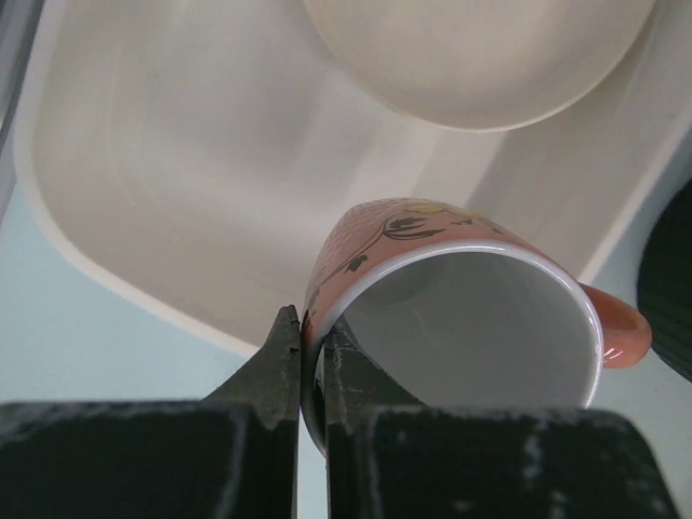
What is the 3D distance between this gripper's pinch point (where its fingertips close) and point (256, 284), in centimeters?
14.1

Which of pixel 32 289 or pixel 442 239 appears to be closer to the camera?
pixel 442 239

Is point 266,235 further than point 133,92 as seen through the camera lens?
Yes

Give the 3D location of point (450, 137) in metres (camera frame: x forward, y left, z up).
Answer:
(0.294, -0.065, 0.076)

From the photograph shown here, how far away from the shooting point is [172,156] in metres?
0.27

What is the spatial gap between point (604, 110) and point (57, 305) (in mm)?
349

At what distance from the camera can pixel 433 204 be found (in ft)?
0.49

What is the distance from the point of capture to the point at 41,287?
285 mm

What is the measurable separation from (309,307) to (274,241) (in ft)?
0.58

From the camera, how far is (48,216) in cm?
20.0

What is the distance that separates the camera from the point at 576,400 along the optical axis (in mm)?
132

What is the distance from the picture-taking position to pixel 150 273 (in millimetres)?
224

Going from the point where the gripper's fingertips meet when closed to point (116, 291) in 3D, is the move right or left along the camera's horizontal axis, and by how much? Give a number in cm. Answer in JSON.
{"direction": "left", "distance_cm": 9.9}

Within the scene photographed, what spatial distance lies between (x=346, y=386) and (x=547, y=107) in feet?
0.77

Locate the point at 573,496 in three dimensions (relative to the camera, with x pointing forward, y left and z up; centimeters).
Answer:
(3.1, -1.5, -1.6)

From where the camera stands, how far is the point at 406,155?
294 millimetres

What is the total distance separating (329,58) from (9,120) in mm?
196

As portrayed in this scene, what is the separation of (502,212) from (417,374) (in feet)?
0.53

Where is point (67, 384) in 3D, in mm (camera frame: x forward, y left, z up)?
(303, 188, -84)

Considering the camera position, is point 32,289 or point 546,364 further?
point 32,289

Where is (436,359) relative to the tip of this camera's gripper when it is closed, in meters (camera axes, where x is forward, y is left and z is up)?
(0.021, -0.042, -0.017)

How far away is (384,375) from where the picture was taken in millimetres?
91

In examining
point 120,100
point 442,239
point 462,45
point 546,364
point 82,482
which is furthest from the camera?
point 462,45

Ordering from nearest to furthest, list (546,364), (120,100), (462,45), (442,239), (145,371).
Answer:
(442,239)
(546,364)
(120,100)
(462,45)
(145,371)

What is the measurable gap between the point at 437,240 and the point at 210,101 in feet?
0.68

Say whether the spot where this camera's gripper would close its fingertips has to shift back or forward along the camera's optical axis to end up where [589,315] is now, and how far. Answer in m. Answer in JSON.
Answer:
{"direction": "back", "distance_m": 0.023}

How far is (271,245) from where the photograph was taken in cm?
29.6
